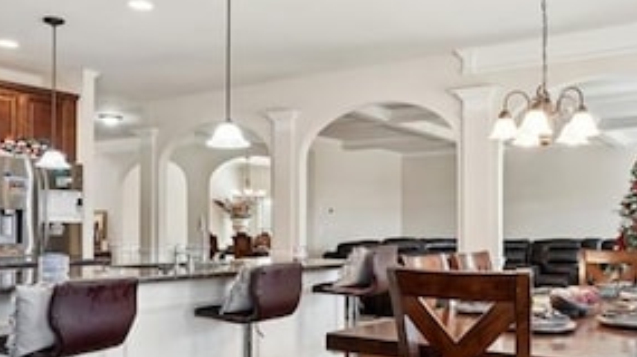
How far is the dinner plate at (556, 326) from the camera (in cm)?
252.5
